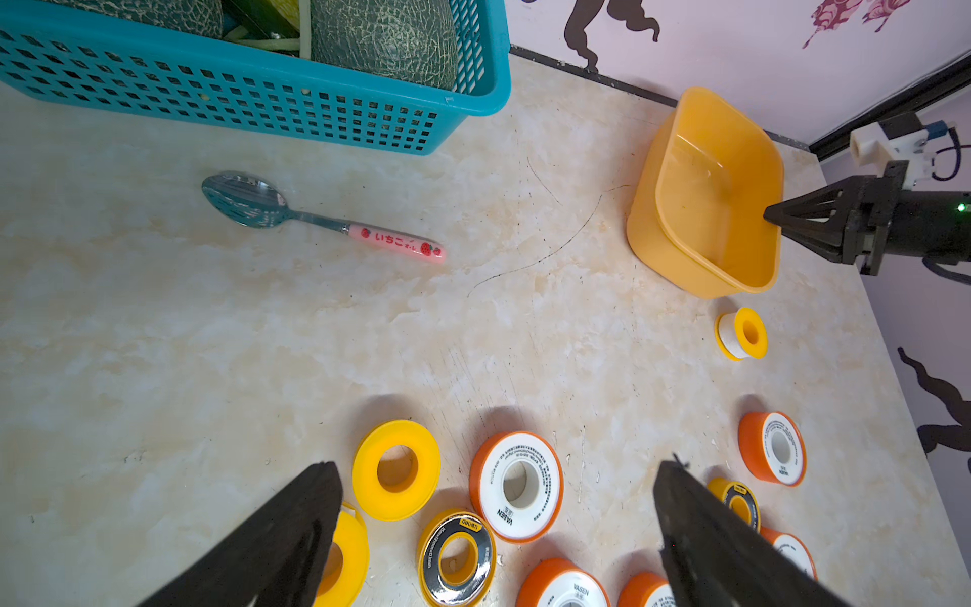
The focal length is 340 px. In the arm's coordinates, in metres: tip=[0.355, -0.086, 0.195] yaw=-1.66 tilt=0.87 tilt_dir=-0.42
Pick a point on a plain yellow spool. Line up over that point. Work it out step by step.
Plain yellow spool: at (392, 502)
Spot straight below the gripper: (408, 449)
Offset right in the picture ≈ -0.008 m
Offset up in the picture ≈ -0.029 m
Picture right, in the arm's axes = (cos(yaw), sin(yaw)) = (cos(-1.66), sin(-1.66)) = (-0.089, -0.996)
Picture up, in the arm's axes = (-sin(yaw), cos(yaw)) = (0.996, -0.089)
Move = offset right * picture right + offset up * picture up = -0.008 * (-0.089, -0.996) + (-0.029) * (0.996, -0.089) = (-0.028, 0.011) m
New position = tip + move = (0.355, -0.086) + (-0.028, 0.011) = (0.327, -0.075) m
Distance to move = sqrt((-0.028)^2 + 0.011^2) = 0.030 m
Lined up to begin with (within 0.02 m)? 0.030 >= 0.02, so no
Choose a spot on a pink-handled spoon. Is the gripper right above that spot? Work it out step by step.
Pink-handled spoon: at (240, 194)
Spot straight below the gripper: (408, 449)
Offset right in the picture ≈ -0.129 m
Offset up in the picture ≈ 0.158 m
Picture right, in the arm's axes = (cos(yaw), sin(yaw)) = (cos(-1.66), sin(-1.66)) = (-0.089, -0.996)
Picture up, in the arm's axes = (-sin(yaw), cos(yaw)) = (0.996, -0.089)
Move = offset right * picture right + offset up * picture up = -0.129 * (-0.089, -0.996) + 0.158 * (0.996, -0.089) = (0.169, 0.114) m
New position = tip + move = (0.355, -0.086) + (0.169, 0.114) = (0.524, 0.028) m
Distance to move = sqrt(0.169^2 + 0.114^2) = 0.204 m
Lined up (within 0.02 m)? 0.204 >= 0.02, so no
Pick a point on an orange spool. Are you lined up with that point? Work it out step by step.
Orange spool: at (770, 437)
Spot straight below the gripper: (408, 449)
Offset right in the picture ≈ 0.379 m
Offset up in the picture ≈ 0.000 m
Picture right, in the arm's axes = (cos(yaw), sin(yaw)) = (cos(-1.66), sin(-1.66)) = (-0.089, -0.996)
Picture up, in the arm's axes = (-sin(yaw), cos(yaw)) = (0.996, -0.089)
Move = offset right * picture right + offset up * picture up = 0.379 * (-0.089, -0.996) + 0.000 * (0.996, -0.089) = (-0.034, -0.377) m
New position = tip + move = (0.355, -0.086) + (-0.034, -0.377) = (0.321, -0.463) m
Distance to move = sqrt((-0.034)^2 + (-0.377)^2) = 0.379 m
Lined up (within 0.02 m)? 0.379 >= 0.02, so no
